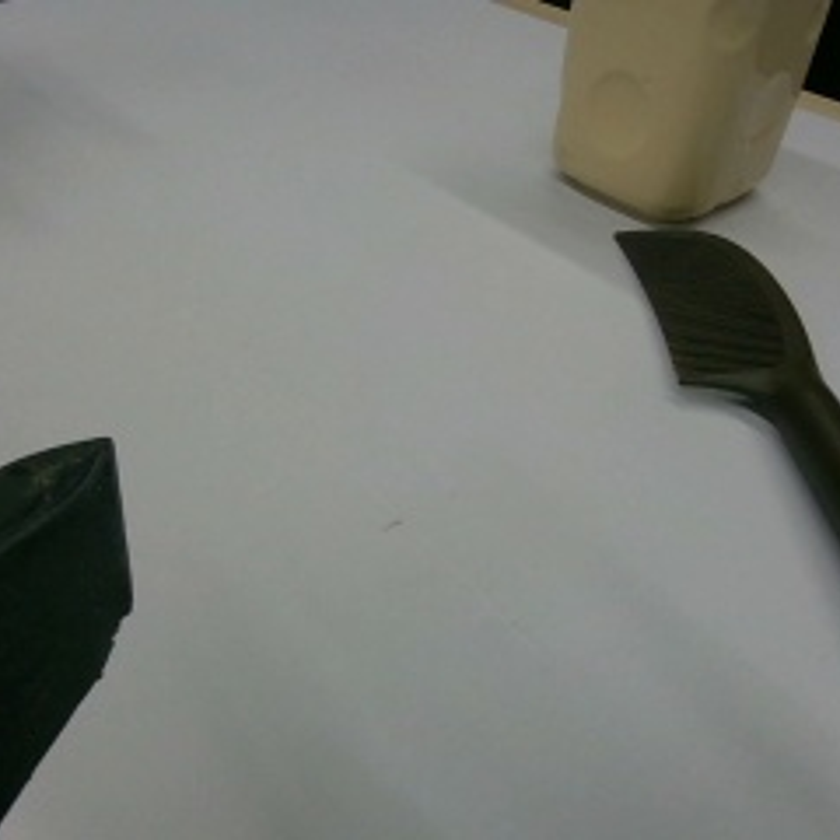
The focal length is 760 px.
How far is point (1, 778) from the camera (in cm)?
6.4
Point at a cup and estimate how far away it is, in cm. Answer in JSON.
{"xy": [684, 92], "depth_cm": 28.4}
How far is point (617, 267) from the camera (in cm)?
29.9
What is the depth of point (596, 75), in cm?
30.7
